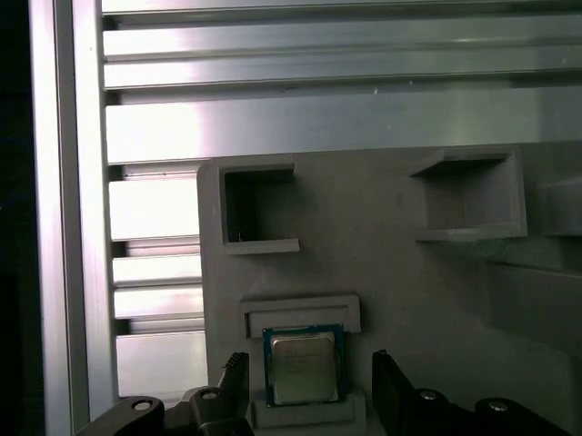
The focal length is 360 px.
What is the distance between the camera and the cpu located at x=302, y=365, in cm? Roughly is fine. About 17 centimetres from the camera.
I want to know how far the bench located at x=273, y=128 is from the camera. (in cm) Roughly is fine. About 19 centimetres from the camera.
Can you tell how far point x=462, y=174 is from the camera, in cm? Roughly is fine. Roughly 18 centimetres from the viewpoint.
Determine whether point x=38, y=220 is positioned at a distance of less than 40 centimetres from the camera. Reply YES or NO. YES.
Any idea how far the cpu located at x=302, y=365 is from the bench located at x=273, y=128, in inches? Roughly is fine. ~5 inches
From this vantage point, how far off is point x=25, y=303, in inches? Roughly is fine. About 40 inches from the camera.
